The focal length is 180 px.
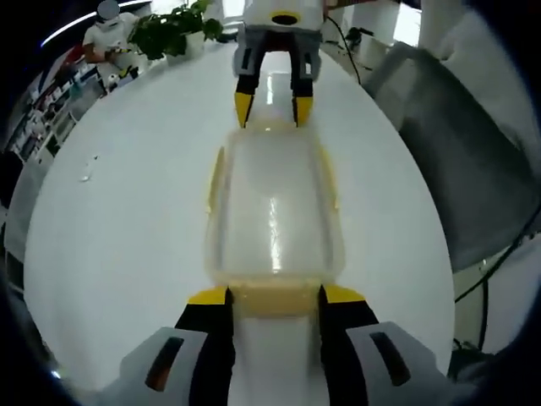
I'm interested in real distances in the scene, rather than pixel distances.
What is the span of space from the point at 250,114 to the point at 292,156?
107 mm

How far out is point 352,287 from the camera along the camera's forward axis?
0.450 ft

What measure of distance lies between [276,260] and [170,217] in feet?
0.39

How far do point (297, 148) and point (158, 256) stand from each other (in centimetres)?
19.6

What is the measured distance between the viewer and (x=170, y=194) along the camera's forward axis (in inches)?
7.03

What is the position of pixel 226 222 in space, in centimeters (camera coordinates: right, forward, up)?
(-4.5, 16.1, -1.7)

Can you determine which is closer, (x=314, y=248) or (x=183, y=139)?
(x=314, y=248)

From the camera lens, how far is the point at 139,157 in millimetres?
208

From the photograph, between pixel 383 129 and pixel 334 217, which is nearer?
pixel 334 217

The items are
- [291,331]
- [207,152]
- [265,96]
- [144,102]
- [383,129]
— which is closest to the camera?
[291,331]

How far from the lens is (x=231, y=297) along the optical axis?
0.10 metres

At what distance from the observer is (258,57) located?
0.15m

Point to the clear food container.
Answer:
[275, 215]

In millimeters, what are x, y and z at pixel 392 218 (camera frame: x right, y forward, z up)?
(131, 168, -16)

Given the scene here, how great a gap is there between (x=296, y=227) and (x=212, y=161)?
123 millimetres

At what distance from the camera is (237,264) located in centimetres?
14.5

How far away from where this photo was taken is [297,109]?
0.19 m

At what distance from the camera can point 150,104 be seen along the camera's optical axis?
292 mm
